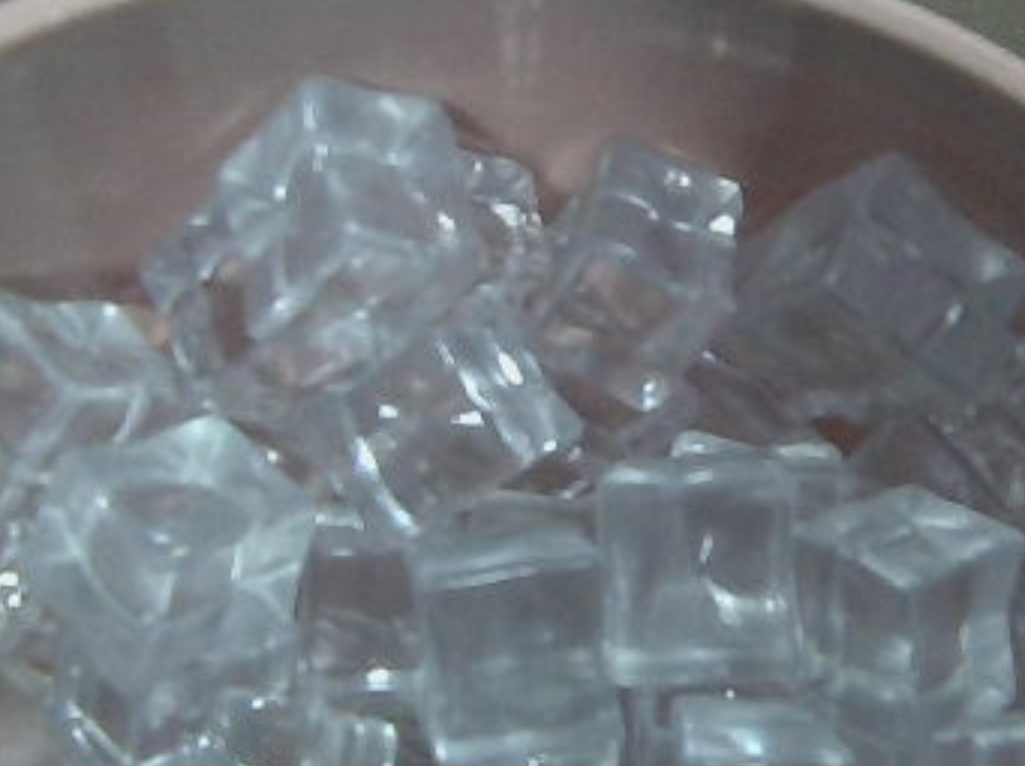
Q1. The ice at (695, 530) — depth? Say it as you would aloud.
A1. One hundred sixty-four millimetres.

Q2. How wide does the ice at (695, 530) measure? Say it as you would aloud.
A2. Twenty-two millimetres.

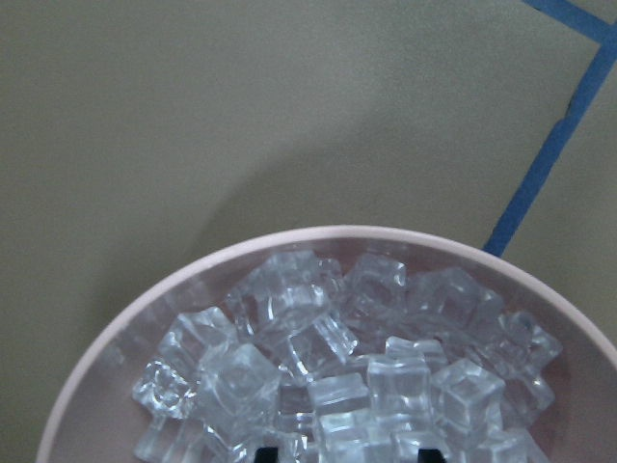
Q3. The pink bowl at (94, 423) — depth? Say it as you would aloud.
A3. One hundred sixty millimetres.

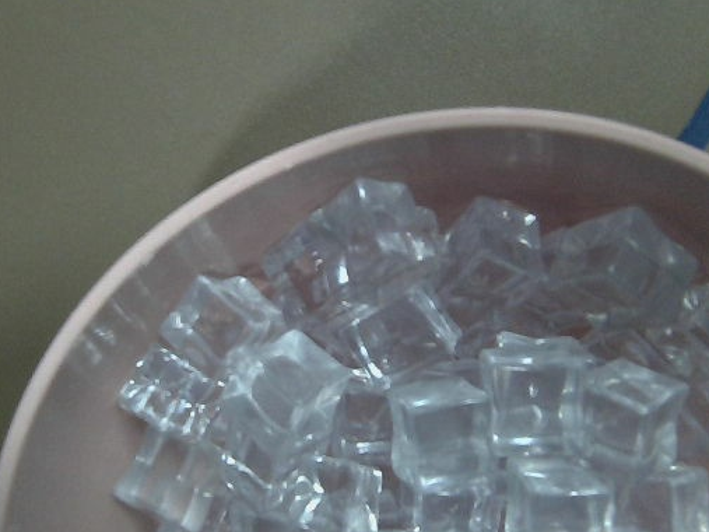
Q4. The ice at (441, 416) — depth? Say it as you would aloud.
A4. One hundred sixty-three millimetres.

